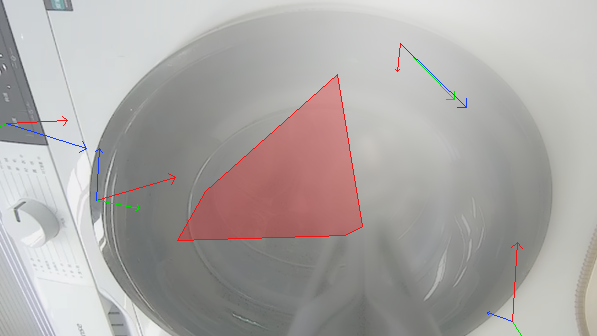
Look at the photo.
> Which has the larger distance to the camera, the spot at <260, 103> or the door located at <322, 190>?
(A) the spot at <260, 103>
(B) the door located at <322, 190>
B
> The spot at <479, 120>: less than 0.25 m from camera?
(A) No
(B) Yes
A
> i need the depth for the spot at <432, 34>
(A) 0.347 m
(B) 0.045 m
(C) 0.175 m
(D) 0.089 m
A
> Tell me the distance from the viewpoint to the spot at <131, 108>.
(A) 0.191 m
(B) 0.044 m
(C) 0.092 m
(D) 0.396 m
D
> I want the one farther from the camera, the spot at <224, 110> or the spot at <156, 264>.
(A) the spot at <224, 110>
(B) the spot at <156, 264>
B
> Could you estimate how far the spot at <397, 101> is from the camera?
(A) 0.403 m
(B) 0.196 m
A
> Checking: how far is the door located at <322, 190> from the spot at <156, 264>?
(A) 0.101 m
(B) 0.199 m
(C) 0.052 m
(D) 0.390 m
B
